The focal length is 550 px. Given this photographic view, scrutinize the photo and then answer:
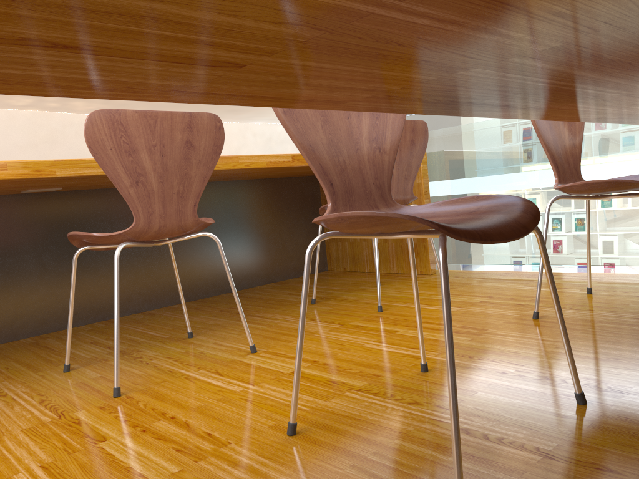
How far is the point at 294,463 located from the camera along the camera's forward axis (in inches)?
35.8

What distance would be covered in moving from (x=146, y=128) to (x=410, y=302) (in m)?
1.18

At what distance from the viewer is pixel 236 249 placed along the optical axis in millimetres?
2800

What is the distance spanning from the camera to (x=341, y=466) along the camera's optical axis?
89 cm

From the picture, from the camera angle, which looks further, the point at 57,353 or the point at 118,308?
the point at 57,353

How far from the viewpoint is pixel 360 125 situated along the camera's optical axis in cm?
114

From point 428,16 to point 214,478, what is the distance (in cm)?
77

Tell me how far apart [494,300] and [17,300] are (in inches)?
70.5

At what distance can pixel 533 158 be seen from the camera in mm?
2428

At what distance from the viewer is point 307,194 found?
3.13 meters

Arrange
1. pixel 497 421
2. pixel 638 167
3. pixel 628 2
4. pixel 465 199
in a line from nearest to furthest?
pixel 628 2
pixel 497 421
pixel 465 199
pixel 638 167

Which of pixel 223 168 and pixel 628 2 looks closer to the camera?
pixel 628 2

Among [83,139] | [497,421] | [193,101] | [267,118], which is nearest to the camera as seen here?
[193,101]

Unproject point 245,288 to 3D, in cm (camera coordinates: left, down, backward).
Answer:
(38, 25, -283)

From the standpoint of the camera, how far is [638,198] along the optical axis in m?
2.17

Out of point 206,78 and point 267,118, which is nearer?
point 206,78

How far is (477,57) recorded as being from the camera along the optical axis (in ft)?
1.85

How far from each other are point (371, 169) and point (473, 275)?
1598 millimetres

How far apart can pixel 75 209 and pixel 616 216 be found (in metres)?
2.20

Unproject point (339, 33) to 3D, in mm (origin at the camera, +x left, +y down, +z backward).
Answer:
(-15, -161, -433)

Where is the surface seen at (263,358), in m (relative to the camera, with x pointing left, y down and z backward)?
(0.16, 0.33, -1.54)

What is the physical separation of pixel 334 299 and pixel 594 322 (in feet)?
3.40

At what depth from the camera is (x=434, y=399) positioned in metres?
1.12
